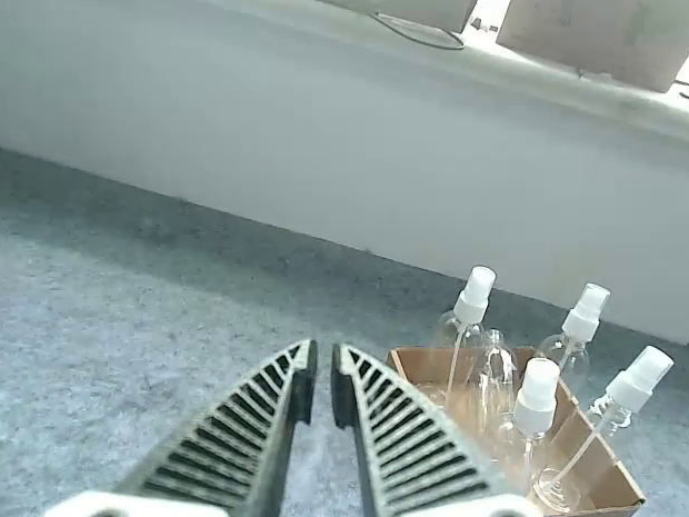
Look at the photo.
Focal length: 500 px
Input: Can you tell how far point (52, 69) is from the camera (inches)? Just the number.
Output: 23.7
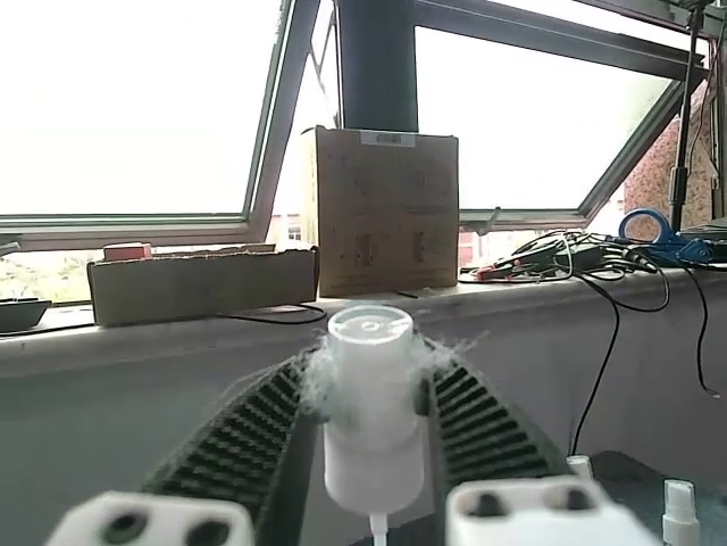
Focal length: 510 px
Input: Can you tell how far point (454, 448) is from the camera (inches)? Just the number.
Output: 3.7
